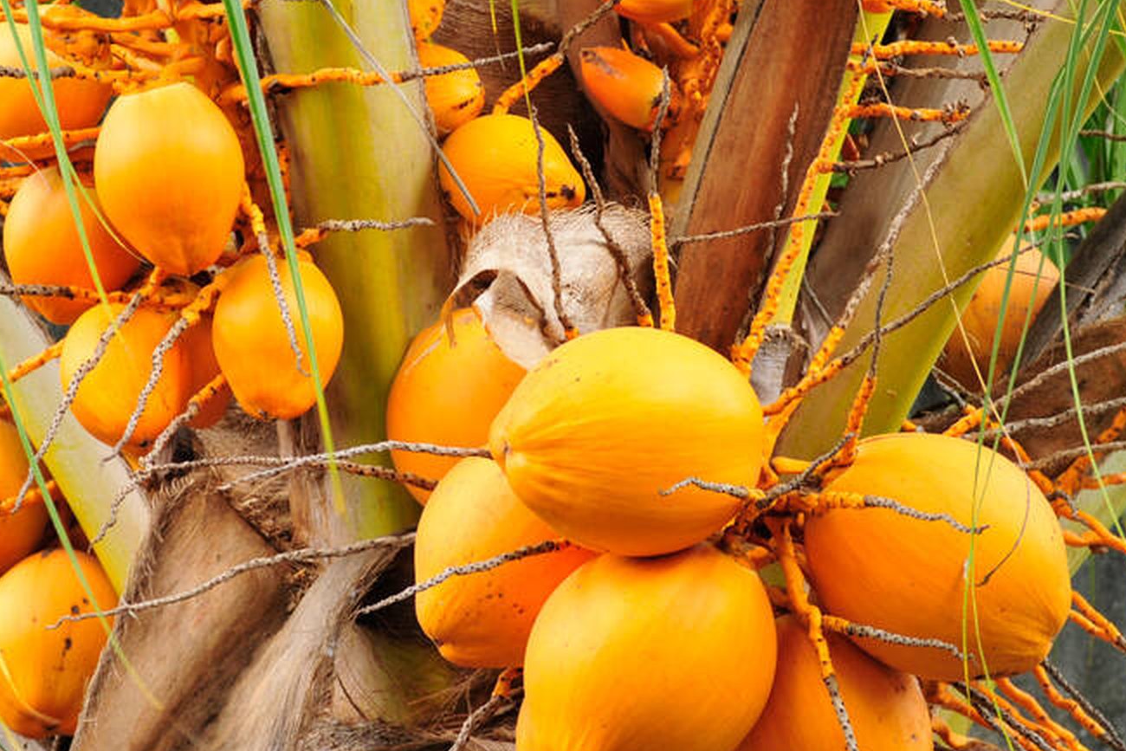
the yellow coconut near (630, 440) depth value	6 ft
